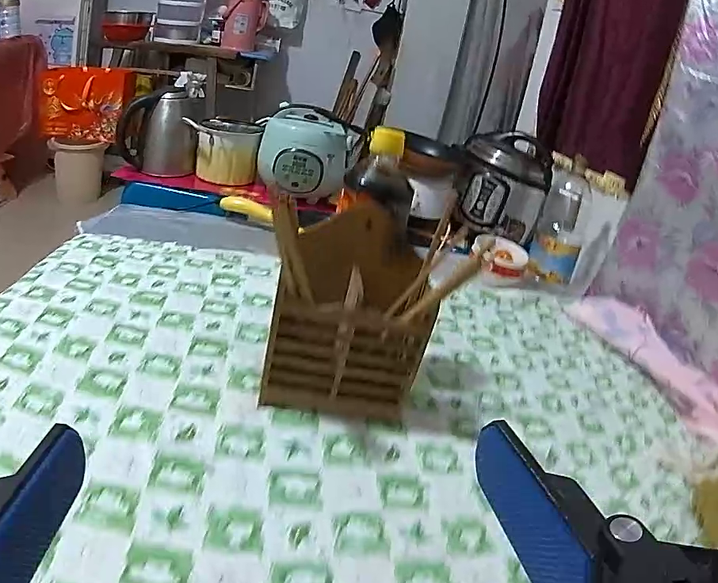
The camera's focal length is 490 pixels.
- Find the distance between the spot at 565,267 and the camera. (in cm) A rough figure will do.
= 98
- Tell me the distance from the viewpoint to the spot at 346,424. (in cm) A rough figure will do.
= 46
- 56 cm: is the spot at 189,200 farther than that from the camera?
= yes
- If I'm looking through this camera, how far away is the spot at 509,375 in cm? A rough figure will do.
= 63
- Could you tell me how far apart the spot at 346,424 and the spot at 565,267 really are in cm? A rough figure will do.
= 71
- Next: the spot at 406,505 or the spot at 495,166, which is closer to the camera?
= spot at 406,505
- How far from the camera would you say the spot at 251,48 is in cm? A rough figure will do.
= 206
